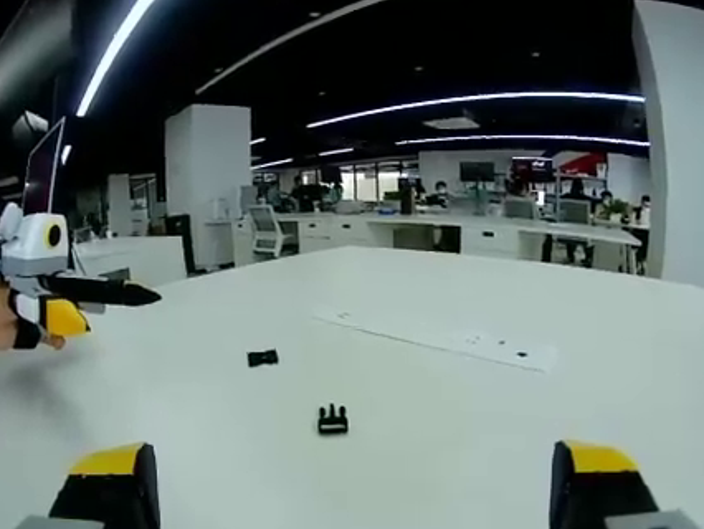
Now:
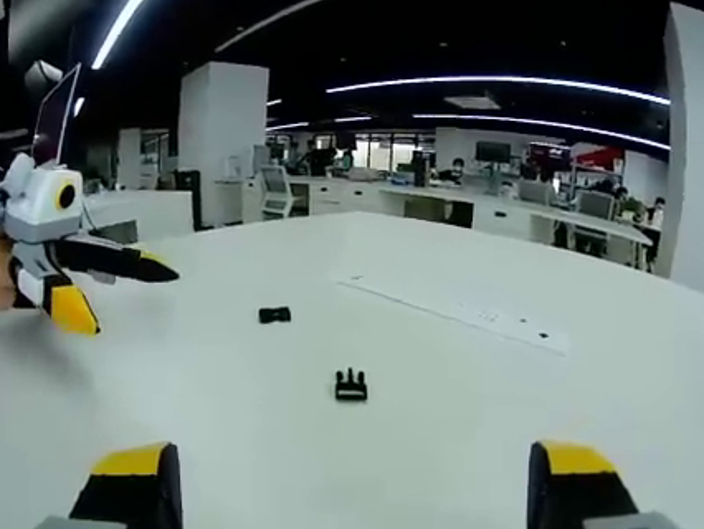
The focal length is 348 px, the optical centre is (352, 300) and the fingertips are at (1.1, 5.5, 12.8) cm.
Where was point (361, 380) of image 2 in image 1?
[343, 414]
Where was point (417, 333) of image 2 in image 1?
[399, 364]
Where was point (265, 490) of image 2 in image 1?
[253, 519]
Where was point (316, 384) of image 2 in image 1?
[301, 421]
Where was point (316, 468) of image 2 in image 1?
[301, 498]
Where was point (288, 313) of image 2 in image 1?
[275, 355]
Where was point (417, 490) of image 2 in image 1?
[399, 513]
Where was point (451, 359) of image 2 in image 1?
[432, 387]
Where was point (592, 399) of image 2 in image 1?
[575, 411]
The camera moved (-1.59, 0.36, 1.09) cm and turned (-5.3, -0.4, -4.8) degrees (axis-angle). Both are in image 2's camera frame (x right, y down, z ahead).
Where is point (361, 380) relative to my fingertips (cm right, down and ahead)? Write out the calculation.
In image 1: (343, 414)
Lens distortion: too large to triangulate
Depth by eye ≈ 22.6 cm
Right of the camera ≈ 0.7 cm
Down from the camera ≈ 5.3 cm
Offset = (right, down, depth) - fingertips = (0.7, 5.3, 22.6) - (1.1, 5.5, 12.8) = (-0.4, -0.2, 9.8) cm
Between the fingers? no
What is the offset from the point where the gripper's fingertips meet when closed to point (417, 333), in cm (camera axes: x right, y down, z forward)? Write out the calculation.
In image 1: (399, 364)
Lens distortion: small
Corrected for the turn = (399, 364) rotated by (5.3, 0.4, 4.8) degrees = (397, 335)
Shift in x = 397 - 417 = -20 px
Pixels from centre = 397 - 352 = 45 px
Depth = (focal length × move right - pixels from centre × move ahead) / shift = (348 × (-1.59) - 45 × 1.09) / (-20) = (-553.32 - 49.05) / (-20) = -602.37 / (-20) = 30.1 cm
Right of the camera = (x - centre x) × depth / focal length = (417 - 352) × 30.1 / 348 = 5.6 cm
Down from the camera = (y - centre y) × depth / focal length = (333 - 300) × 30.1 / 348 = 2.9 cm
Offset = (right, down, depth) - fingertips = (5.6, 2.9, 30.1) - (1.1, 5.5, 12.8) = (4.5, -2.6, 17.3) cm
Between the fingers? no
